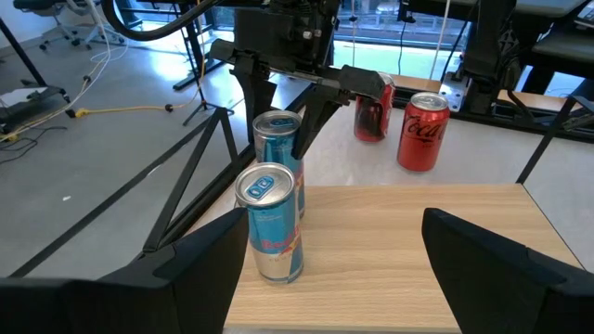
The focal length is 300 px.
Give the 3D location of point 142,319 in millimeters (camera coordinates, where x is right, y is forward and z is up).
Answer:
(-26, 50, -25)

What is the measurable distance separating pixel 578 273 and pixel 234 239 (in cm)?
8.2

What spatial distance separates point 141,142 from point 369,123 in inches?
79.15

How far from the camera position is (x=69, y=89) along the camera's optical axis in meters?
2.863

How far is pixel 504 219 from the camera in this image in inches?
14.45

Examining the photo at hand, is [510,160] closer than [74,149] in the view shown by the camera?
Yes

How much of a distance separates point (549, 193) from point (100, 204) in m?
1.943

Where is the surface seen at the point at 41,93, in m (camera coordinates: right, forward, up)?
(-2.198, 2.526, 0.652)

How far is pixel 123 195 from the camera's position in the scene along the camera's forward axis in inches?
67.84

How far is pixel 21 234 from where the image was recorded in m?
1.550

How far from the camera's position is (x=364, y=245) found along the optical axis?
0.352 meters

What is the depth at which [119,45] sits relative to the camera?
373.8cm

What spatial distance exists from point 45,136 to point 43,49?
2.317 metres

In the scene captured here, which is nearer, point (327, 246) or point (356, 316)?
point (356, 316)

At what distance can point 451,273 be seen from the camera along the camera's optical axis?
8.7 centimetres

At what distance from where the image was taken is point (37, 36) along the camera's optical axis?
12.241 feet

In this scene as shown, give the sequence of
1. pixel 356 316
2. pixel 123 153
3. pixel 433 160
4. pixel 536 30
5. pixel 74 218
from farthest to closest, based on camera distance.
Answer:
pixel 123 153 > pixel 74 218 > pixel 536 30 > pixel 433 160 > pixel 356 316

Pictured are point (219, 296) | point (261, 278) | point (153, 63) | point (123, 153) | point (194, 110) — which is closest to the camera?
point (219, 296)

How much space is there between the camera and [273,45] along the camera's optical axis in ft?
0.818

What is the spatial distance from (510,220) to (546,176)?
0.636 ft

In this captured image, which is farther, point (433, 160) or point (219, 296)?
point (433, 160)

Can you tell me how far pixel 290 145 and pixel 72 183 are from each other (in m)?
2.072

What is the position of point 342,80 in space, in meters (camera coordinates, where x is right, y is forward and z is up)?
(0.037, 0.257, 0.077)
